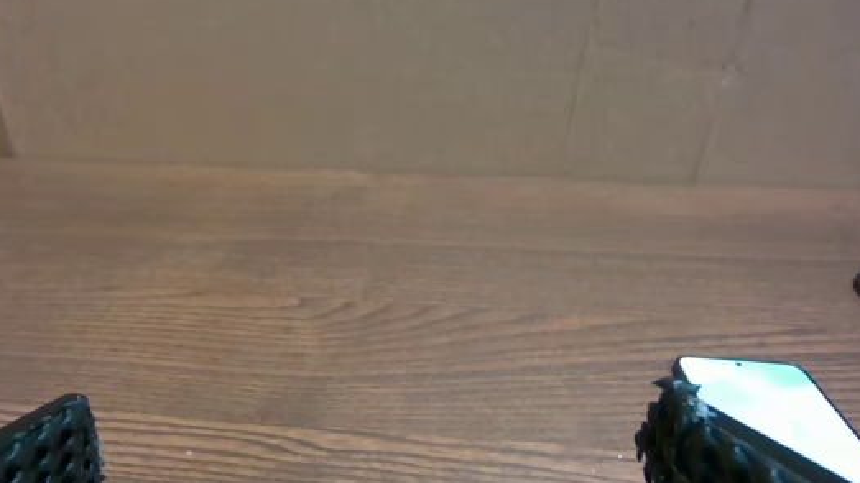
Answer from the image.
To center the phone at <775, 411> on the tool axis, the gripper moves 24cm to the right and 15cm down.
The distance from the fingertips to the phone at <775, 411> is 32cm.
